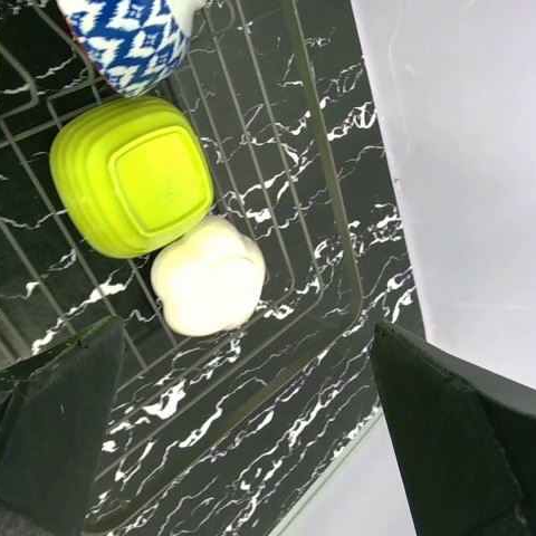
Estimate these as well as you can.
- the lime green bowl measured width (millimetres): 93
